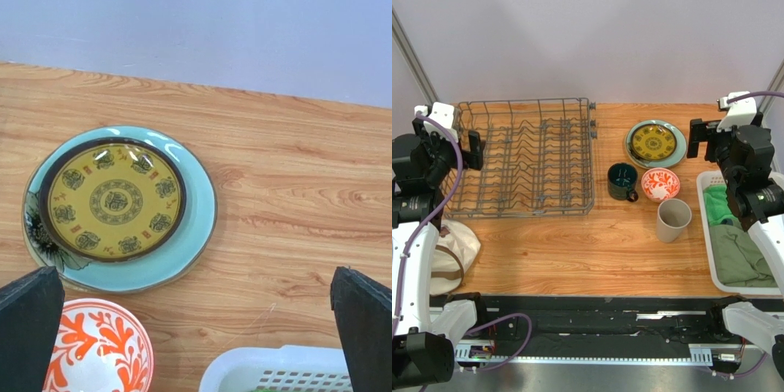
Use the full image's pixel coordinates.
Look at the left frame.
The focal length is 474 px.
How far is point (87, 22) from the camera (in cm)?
55.5
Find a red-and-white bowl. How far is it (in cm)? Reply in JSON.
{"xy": [95, 365], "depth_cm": 43.0}
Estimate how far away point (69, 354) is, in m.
0.430
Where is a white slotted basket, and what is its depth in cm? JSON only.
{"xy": [254, 365], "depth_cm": 35.7}
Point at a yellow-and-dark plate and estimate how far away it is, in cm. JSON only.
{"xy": [115, 201], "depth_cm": 50.1}
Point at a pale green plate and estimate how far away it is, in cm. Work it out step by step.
Location: (194, 223)
Edge pixels: (22, 209), (216, 209)
Apparent span = 216 − 22 = 194 px
True span ≈ 19.8 cm
Distance from the camera = focal length × true span / apparent span = 474 × 19.8 / 194 = 48.4 cm
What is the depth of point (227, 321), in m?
0.478
